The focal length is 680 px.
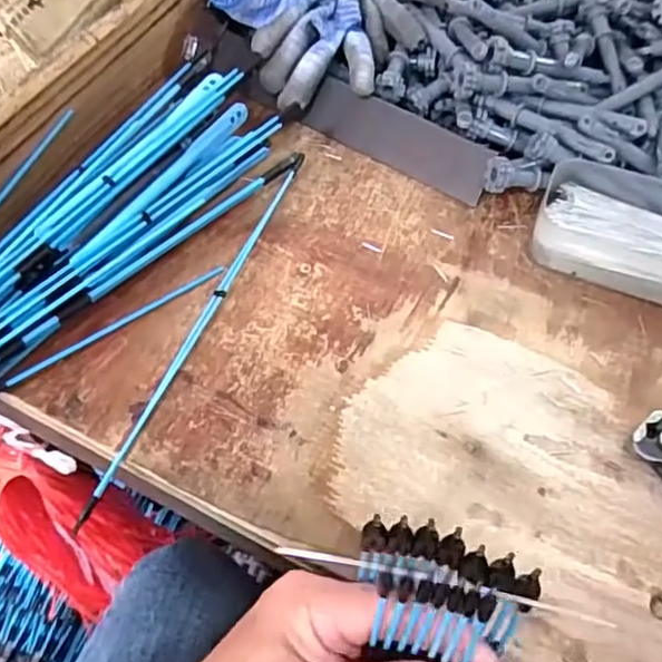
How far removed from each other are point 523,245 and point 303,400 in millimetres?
175

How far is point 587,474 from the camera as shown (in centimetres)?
35.0

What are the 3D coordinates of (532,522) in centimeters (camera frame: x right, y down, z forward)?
(9.7, 9.2, 33.5)

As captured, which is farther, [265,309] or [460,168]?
[460,168]

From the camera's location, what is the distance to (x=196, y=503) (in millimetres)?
331

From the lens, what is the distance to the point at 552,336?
39.3 cm

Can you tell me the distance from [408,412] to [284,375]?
6.9 centimetres

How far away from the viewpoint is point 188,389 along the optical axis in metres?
0.362

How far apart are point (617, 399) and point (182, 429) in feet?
0.761

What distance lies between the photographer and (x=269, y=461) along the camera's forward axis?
342 mm

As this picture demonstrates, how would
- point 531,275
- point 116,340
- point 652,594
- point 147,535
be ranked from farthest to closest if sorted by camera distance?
point 147,535, point 531,275, point 116,340, point 652,594

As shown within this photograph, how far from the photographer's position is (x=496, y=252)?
42.5 cm

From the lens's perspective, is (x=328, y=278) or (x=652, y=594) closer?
(x=652, y=594)

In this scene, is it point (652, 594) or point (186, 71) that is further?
point (186, 71)

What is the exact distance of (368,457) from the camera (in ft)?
1.140

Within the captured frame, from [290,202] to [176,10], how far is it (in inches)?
5.88

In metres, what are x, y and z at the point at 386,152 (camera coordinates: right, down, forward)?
(0.038, -0.124, 0.470)

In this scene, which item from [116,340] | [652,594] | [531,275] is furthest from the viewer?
[531,275]

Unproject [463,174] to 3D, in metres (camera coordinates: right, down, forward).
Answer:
(0.085, -0.101, 0.441)

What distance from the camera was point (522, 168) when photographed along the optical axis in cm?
43.1

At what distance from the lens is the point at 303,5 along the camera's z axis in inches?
17.85

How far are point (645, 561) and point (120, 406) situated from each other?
10.52 inches

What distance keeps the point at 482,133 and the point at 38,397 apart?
31.2 centimetres
